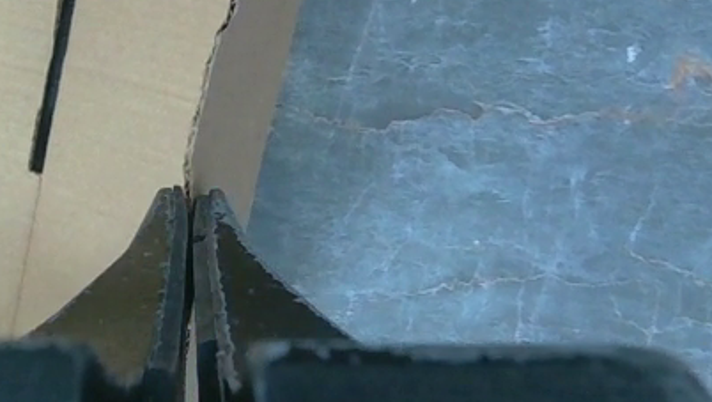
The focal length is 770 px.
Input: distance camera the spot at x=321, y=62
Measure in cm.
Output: Approximately 24.4 cm.
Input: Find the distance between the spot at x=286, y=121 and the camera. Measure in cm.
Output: The depth is 24.7 cm.
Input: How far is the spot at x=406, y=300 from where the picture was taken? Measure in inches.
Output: The spot at x=406, y=300 sits about 10.7 in away.
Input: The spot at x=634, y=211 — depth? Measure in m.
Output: 0.278 m, roughly.
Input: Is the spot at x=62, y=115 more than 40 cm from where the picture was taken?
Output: No.
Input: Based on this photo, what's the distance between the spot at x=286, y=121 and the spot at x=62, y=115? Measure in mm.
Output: 71 mm or so.
